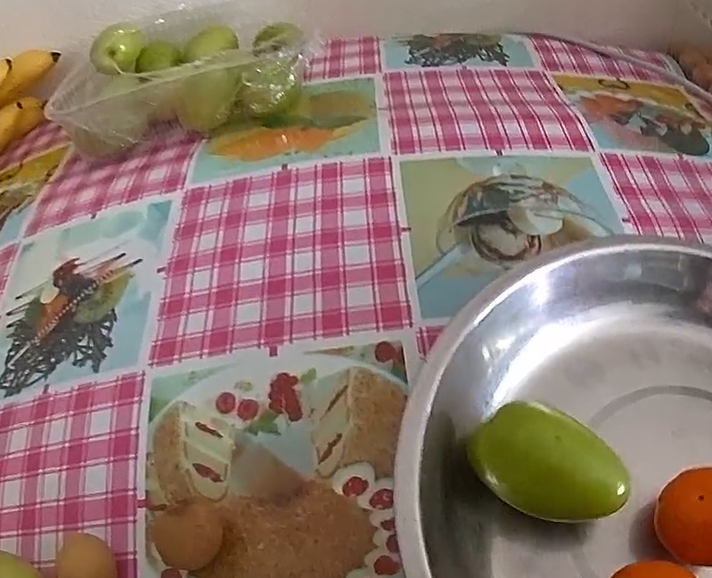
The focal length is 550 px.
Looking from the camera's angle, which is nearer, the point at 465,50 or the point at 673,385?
the point at 673,385

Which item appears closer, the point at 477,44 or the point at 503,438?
the point at 503,438

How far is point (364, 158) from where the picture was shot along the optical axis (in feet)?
1.030

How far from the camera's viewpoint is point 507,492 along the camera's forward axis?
0.162m

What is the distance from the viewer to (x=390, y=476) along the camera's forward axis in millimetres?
192

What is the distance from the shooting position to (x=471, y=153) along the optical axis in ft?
1.016

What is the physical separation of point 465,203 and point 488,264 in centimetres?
4.4

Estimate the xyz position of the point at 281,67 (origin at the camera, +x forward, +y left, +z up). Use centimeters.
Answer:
(32.7, 5.4, 14.2)

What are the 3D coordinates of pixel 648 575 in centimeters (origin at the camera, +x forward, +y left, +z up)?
(12.7, -8.4, -8.2)

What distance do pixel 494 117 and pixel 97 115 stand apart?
0.836ft

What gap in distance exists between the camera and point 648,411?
0.195 metres

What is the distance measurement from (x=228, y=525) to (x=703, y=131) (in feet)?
1.257

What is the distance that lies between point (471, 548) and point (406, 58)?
366mm

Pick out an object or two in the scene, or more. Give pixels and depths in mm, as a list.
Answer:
- bowl (674, 276): 214 mm
- mango (544, 460): 157 mm

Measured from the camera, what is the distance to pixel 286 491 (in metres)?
0.193

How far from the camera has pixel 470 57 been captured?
406 millimetres

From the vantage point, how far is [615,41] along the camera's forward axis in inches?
17.07

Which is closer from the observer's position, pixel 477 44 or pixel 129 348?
pixel 129 348
